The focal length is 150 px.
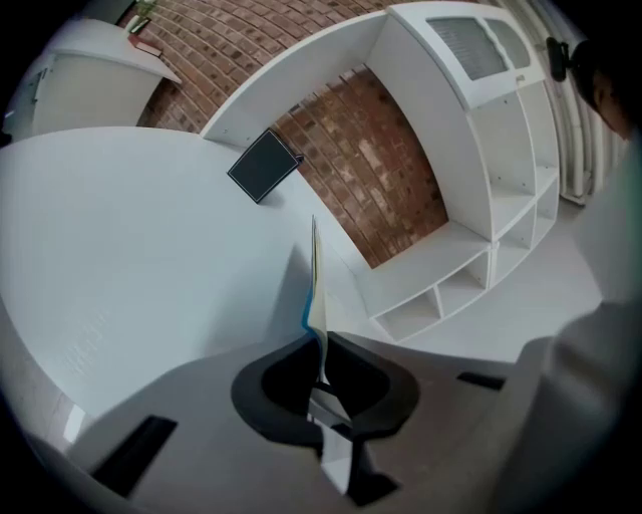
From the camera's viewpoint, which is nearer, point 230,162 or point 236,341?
point 236,341

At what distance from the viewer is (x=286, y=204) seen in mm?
428

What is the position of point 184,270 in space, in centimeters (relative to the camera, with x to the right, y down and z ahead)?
(-12.5, 1.3, 11.1)

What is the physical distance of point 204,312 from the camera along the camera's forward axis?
109mm

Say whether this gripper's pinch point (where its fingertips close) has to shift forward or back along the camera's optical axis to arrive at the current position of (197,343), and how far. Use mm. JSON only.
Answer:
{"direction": "back", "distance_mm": 20}

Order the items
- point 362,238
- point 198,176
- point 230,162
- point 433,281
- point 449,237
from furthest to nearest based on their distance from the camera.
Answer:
1. point 362,238
2. point 449,237
3. point 433,281
4. point 230,162
5. point 198,176

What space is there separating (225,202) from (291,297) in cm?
18.1

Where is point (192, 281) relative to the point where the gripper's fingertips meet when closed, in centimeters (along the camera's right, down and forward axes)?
(-12.6, -3.0, 0.3)

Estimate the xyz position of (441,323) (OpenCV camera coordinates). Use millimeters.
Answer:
(771, 434, 767)

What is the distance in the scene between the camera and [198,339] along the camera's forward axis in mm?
92

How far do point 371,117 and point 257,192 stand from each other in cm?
51.6

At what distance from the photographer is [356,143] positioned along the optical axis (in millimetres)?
477

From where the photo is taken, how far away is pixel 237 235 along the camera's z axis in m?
0.20

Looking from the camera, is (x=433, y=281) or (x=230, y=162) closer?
(x=230, y=162)

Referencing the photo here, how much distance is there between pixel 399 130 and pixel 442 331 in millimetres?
1093

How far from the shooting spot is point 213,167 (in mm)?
217

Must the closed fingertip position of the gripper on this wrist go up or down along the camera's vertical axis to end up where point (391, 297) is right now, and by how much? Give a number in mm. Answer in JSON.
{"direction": "down", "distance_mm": 95}

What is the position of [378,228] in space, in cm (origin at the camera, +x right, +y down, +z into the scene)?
(25.9, -12.3, 64.9)

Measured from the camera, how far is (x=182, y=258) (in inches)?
4.47

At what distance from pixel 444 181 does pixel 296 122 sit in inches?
22.91

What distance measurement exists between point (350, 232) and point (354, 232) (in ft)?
0.06

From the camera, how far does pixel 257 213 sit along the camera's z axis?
0.27 meters

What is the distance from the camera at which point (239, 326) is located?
0.13 meters

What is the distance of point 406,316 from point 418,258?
0.32 m

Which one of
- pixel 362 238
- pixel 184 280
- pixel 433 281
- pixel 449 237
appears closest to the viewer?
pixel 184 280

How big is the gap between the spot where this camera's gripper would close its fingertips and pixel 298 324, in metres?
0.10

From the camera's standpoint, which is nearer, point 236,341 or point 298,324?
point 236,341
